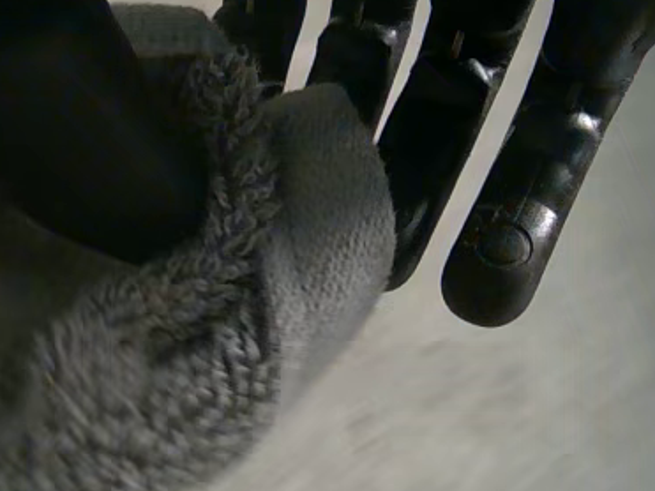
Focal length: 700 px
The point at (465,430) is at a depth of 82.8 centimeters.
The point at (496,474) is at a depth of 84.5 centimeters.
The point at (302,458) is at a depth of 66.5 centimeters.
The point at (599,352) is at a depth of 105.8 centimeters.
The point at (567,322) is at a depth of 102.4 centimeters.
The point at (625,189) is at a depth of 123.4 centimeters.
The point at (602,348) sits 106.8 centimeters from the camera.
